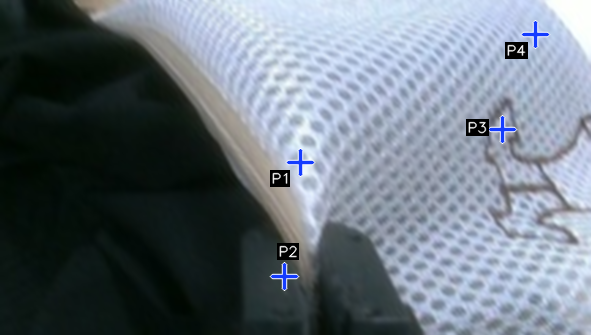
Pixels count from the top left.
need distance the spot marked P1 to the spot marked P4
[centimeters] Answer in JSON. {"estimate_cm": 13.2}
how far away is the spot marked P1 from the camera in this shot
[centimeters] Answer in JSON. {"estimate_cm": 12.4}
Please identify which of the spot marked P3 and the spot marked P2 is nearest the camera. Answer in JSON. {"estimate": "spot marked P2"}
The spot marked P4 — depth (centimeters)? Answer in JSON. {"estimate_cm": 21.7}
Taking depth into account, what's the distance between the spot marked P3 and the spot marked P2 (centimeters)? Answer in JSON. {"estimate_cm": 12.8}
